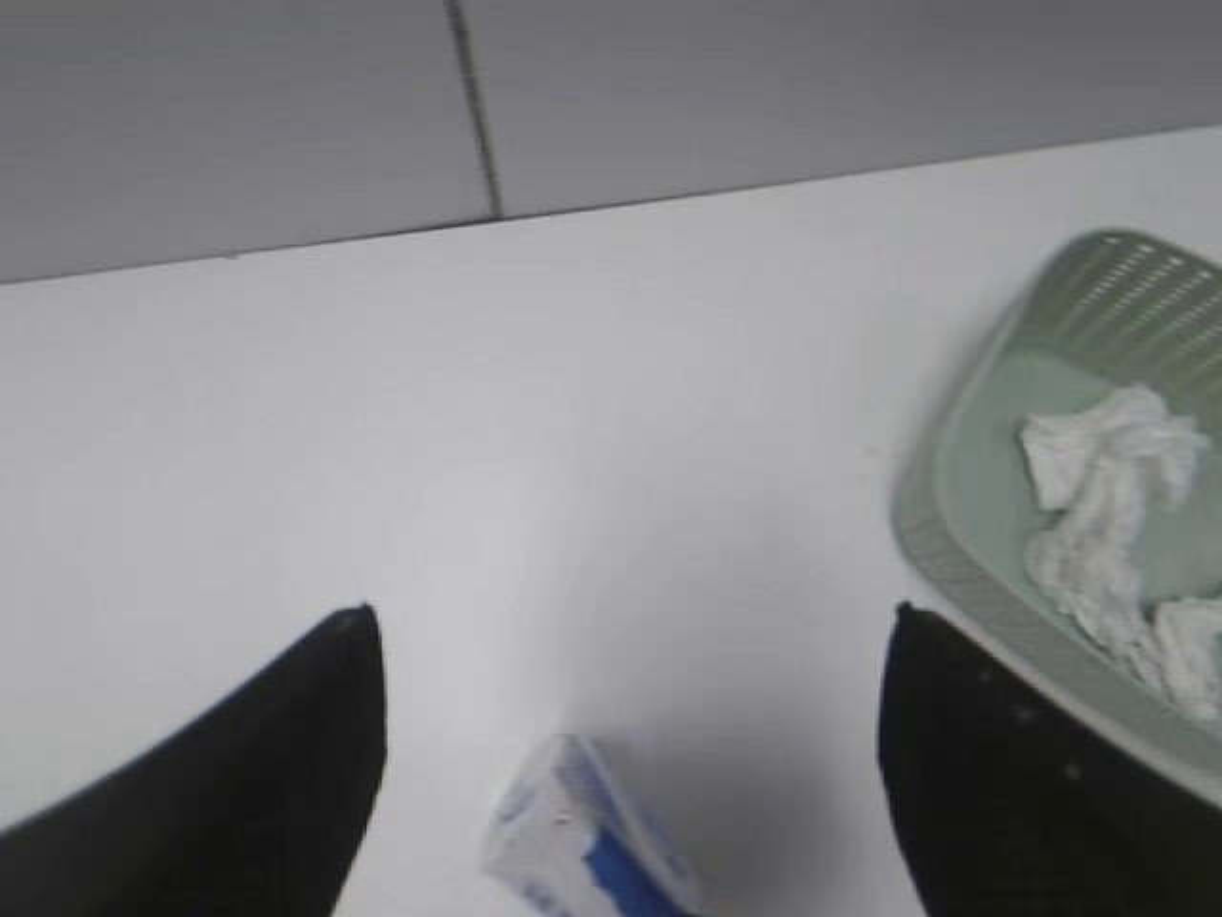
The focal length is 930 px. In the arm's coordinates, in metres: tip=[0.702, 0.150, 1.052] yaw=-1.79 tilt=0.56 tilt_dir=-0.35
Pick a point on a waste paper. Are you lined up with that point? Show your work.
Waste paper: at (1108, 505)
Spot straight below the gripper: (568, 638)
Error right in the image ≈ 0.236 m
Error up in the image ≈ 0.060 m
Image right, in the arm's axes = (cos(yaw), sin(yaw)) = (cos(-1.79), sin(-1.79)) = (-0.217, -0.976)
Image up, in the arm's axes = (-sin(yaw), cos(yaw)) = (0.976, -0.217)
Move = error right × image right + error up × image up = 0.236 × (-0.217, -0.976) + 0.060 × (0.976, -0.217) = (0.007, -0.243) m
Target = tip + move = (0.702, 0.150) + (0.007, -0.243) = (0.709, -0.093) m
Length of the move = √(0.007² + (-0.243)²) = 0.243 m
Lined up (within 0.02 m)? 0.243 ≥ 0.02, so no
